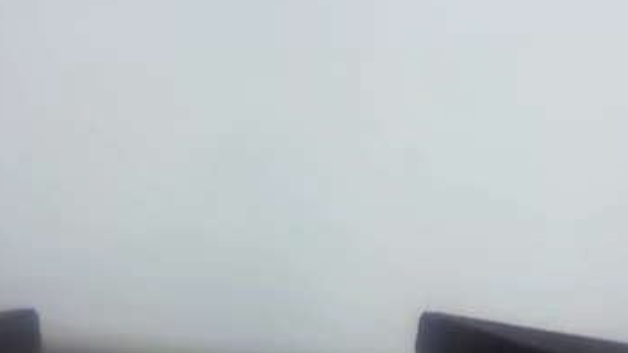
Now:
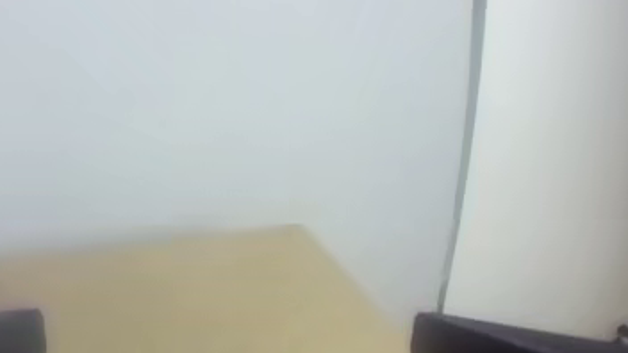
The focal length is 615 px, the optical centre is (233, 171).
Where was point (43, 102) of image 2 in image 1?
[247, 214]
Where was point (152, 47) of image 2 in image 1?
[394, 181]
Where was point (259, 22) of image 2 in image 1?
[521, 176]
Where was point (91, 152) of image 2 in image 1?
[288, 276]
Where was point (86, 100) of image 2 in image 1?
[299, 222]
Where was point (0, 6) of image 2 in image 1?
[220, 94]
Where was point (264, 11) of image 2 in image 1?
[530, 165]
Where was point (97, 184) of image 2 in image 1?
[284, 307]
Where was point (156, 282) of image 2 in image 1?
out of view
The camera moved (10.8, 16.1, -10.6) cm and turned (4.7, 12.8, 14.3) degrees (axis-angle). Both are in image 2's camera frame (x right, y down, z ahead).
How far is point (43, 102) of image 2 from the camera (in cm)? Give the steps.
Match in image 1: (247, 214)
Lens distortion: too large to triangulate
Depth ~ 61.3 cm
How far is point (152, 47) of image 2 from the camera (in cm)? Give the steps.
Match in image 1: (394, 181)
Lens distortion: small
Corrected for the turn = (394, 181) rotated by (-4.7, -12.8, -14.3) degrees = (258, 208)
Parallax in y = 208 - 47 = 161 px
Pixels from centre = 208 - 171 = 37 px
Depth = (focal length * move down - pixels from centre * move ahead) / parallax = (615 * 16.1 - 37 * (-10.6)) / 161 = (9901.5 - (-392.2)) / 161 = 10293.7 / 161 = 63.9 cm
